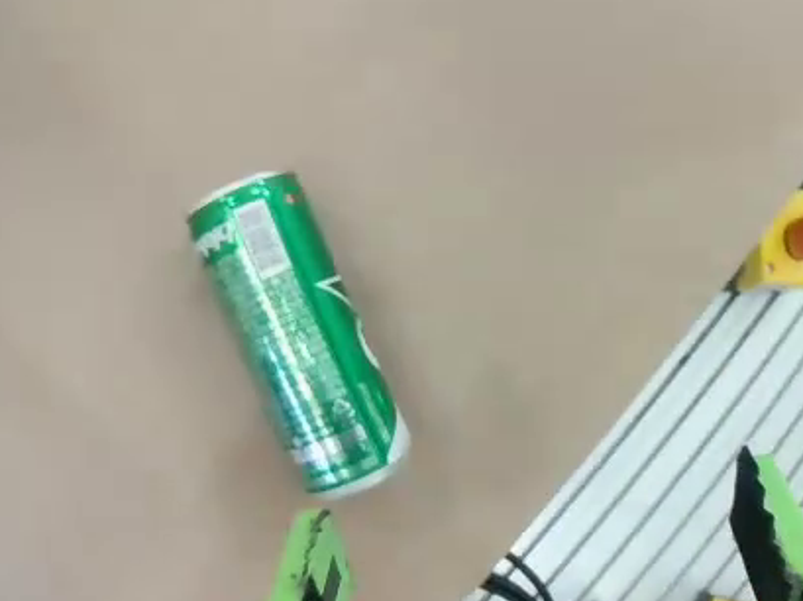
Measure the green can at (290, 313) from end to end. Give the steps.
True size ≈ 13.4 cm
Opposite edges: (234, 183), (366, 487)
Size in pixels = √((366 - 234)² + (487 - 183)²) = 331 px
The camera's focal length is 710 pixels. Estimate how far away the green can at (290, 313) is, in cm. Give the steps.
Distance = focal length · true size / size in pixels = 710 · 13.4 / 331 = 28.7 cm
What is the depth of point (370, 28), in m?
0.332
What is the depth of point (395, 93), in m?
0.336
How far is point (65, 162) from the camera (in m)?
0.289
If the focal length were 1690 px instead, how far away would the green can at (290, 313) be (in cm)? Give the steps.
Distance = focal length · true size / size in pixels = 1690 · 13.4 / 331 = 68.4 cm
